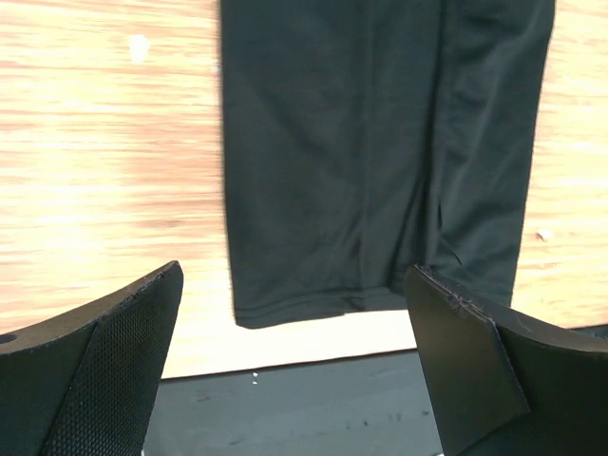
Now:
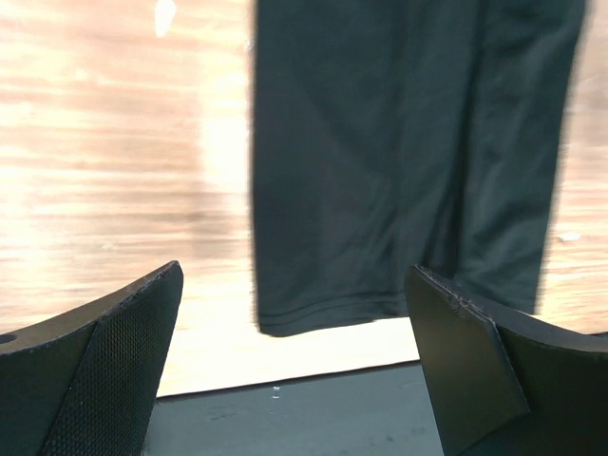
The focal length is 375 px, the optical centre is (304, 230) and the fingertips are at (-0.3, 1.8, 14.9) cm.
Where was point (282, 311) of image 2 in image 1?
[256, 305]
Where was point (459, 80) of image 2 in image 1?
[420, 88]
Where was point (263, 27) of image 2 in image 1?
[229, 50]
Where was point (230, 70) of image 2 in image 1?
[200, 92]
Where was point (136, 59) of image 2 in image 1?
[114, 85]
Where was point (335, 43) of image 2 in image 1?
[297, 61]
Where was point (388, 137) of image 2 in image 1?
[350, 145]
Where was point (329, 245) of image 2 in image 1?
[298, 246]
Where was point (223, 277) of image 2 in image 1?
[202, 276]
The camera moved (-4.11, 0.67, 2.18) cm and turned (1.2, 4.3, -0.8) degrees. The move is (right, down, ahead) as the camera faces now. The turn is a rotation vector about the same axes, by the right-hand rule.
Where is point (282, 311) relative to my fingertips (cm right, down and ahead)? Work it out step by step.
In image 1: (256, 305)
Lens distortion: small
With the camera's turn undone = (256, 305) rotated by (-1.2, -4.3, 0.8) degrees = (226, 313)
Shift in x = 226 − 282 = -56 px
Pixels from centre = 226 − 304 = -78 px
Depth = (focal length × move right − pixels from centre × move ahead) / shift = (375 × (-4.11) − (-78) × 2.18) / (-56) = (-1541.25 − (-170.04)) / (-56) = -1371.21 / (-56) = 24.5 cm
Right of the camera = (x − centre x) × depth / focal length = (282 − 304) × 24.5 / 375 = -1.4 cm
Down from the camera = (y − centre y) × depth / focal length = (311 − 230) × 24.5 / 375 = 5.3 cm
Offset = (right, down, depth) − fingertips = (-1.4, 5.3, 24.5) − (-0.3, 1.8, 14.9) = (-1.1, 3.5, 9.6) cm
Would closing now pinch that exact spot? no
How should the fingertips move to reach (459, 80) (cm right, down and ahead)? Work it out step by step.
In image 1: (420, 88)
Lens distortion: small
With the camera's turn undone = (420, 88) rotated by (-1.2, -4.3, 0.8) degrees = (391, 101)
Shift in x = 391 − 459 = -68 px
Pixels from centre = 391 − 304 = 87 px
Depth = (focal length × move right − pixels from centre × move ahead) / shift = (375 × (-4.11) − 87 × 2.18) / (-68) = (-1541.25 − 189.66) / (-68) = -1730.91 / (-68) = 25.5 cm
Right of the camera ≈ 10.6 cm
Down from the camera ≈ -10.3 cm
Offset = (right, down, depth) − fingertips = (10.6, -10.3, 25.5) − (-0.3, 1.8, 14.9) = (10.9, -12.1, 10.6) cm
Would closing now pinch that exact spot? no
